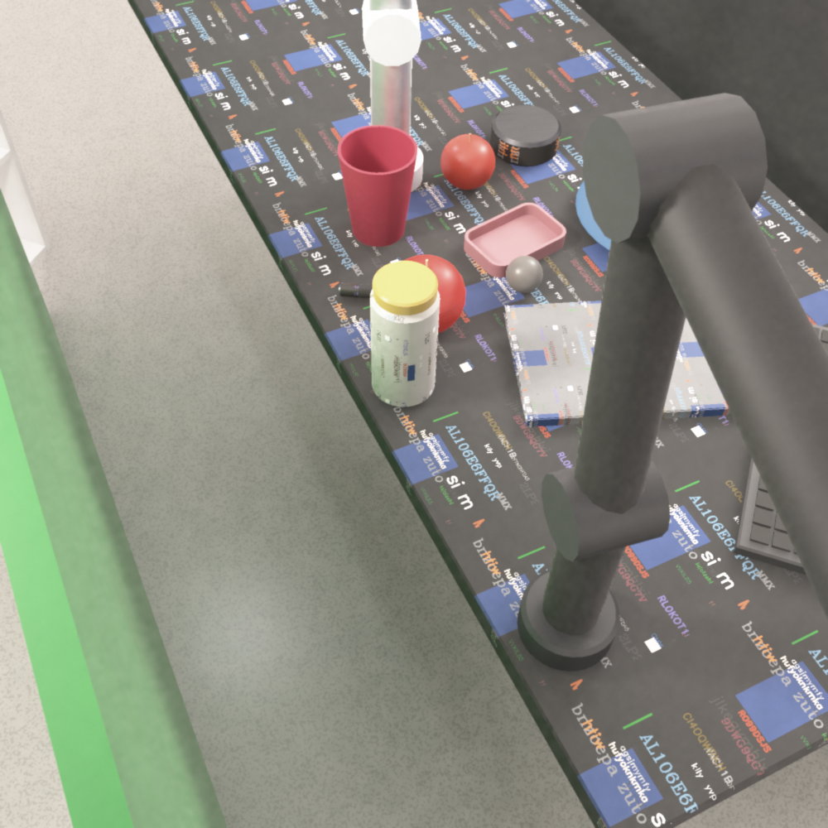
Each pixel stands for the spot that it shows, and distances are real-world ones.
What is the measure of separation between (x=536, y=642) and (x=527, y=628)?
14mm

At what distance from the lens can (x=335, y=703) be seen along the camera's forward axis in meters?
1.551

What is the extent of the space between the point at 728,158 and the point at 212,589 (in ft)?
4.522

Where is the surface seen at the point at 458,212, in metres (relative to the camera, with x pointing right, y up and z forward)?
(0.052, 0.236, 1.139)

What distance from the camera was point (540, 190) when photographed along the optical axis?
1.166m

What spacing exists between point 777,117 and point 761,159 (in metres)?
1.008

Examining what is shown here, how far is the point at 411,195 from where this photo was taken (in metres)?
1.155

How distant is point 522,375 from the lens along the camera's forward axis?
0.970 metres

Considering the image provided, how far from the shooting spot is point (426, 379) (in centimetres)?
93.0

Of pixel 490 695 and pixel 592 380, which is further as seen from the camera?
pixel 490 695

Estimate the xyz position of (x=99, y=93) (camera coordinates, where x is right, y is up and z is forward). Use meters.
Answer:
(-0.824, 0.840, 2.554)

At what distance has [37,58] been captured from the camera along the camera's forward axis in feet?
8.693

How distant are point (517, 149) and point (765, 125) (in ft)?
1.450

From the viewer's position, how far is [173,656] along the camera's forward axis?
1.594 metres

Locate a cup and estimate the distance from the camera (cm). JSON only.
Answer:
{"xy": [377, 191], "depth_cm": 102.5}

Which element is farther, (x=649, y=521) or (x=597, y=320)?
(x=597, y=320)

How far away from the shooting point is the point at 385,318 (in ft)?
2.820

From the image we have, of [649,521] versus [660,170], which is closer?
[660,170]

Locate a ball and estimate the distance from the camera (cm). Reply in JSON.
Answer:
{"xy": [524, 274], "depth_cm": 102.8}
